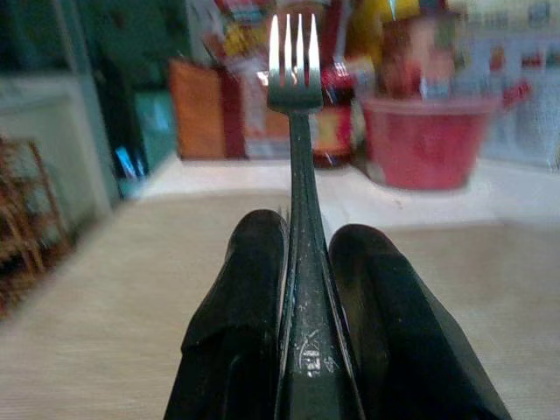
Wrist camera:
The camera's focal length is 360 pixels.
Quick one: depth of point (374,128)? A rough figure will do.
33cm

Of point (135,335) and point (440,74), which lies nearer to the camera?
point (135,335)

What's the additional depth of point (513,205) compared with point (303,212)? A rough figure will do.
19cm

Could you estimate how far point (189,102) is from the camera? A rough figure will do.
42cm

Next, the distance between point (303,212) and point (135,335). A rough figure will do.
12cm

depth from camera for point (355,346)
A rough figure will do.
7cm

